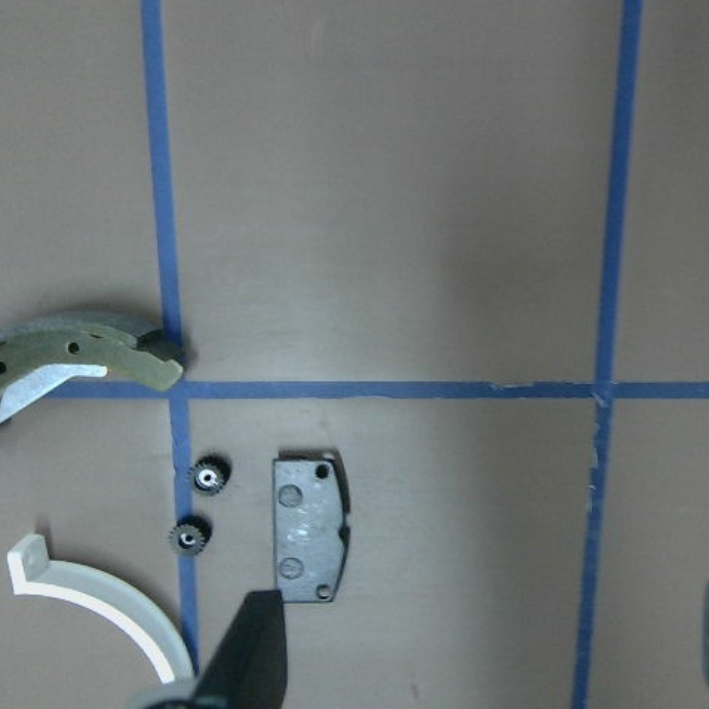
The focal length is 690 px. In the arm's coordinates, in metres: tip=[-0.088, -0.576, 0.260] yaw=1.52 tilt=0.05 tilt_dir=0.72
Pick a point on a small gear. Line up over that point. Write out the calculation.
Small gear: at (189, 537)
Going straight down, the gripper lands at: (446, 393)
Offset right in the image ≈ -0.155 m
Offset up in the image ≈ -0.082 m
Image right, in the arm's axes = (cos(yaw), sin(yaw)) = (cos(1.52), sin(1.52)) = (0.051, 0.999)
Image up, in the arm's axes = (-sin(yaw), cos(yaw)) = (-0.999, 0.051)
Move = offset right × image right + offset up × image up = -0.155 × (0.051, 0.999) + (-0.082) × (-0.999, 0.051) = (0.074, -0.159) m
New position = tip + move = (-0.088, -0.576) + (0.074, -0.159) = (-0.014, -0.735) m
Distance to move = √(0.074² + (-0.159)²) = 0.175 m
Lined up before moving (within 0.02 m)? 0.175 ≥ 0.02, so no
